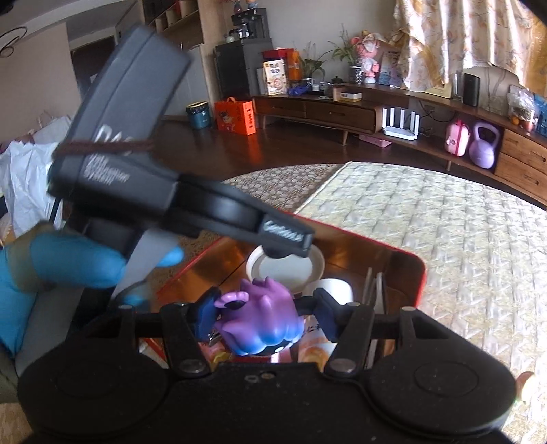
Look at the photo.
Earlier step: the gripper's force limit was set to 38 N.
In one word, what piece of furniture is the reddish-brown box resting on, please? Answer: Table
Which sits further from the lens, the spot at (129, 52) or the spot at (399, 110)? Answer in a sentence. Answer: The spot at (399, 110) is further.
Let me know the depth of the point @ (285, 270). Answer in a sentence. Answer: I'd estimate 9.6 in.
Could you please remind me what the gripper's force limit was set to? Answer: 38 N
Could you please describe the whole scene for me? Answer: A dark robotic gripper is at a reddish-brown box that holds a purple object, white round items and other small things. The box sits on a table with a light speckled covering. Behind it, a long wooden sideboard with various household items runs along the wall, and an orange-red bag is on the floor.
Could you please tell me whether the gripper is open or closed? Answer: Closed around a purple object
